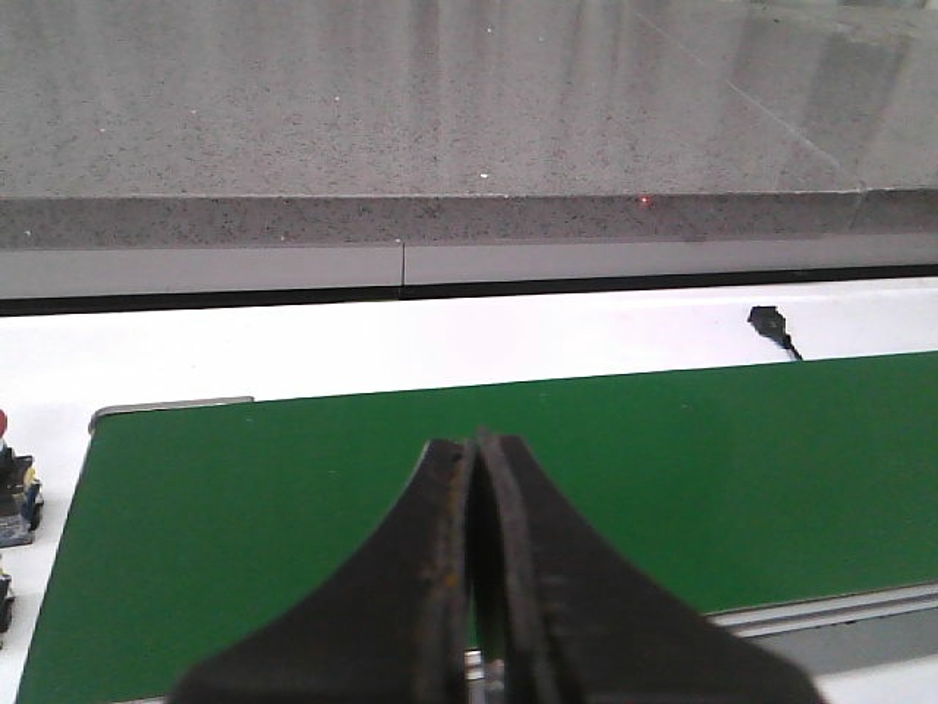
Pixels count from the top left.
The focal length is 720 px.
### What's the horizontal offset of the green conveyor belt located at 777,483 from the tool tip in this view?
Right 16.0 centimetres.

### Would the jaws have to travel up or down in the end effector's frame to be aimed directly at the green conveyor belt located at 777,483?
Down.

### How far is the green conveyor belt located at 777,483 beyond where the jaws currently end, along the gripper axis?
21.9 centimetres.

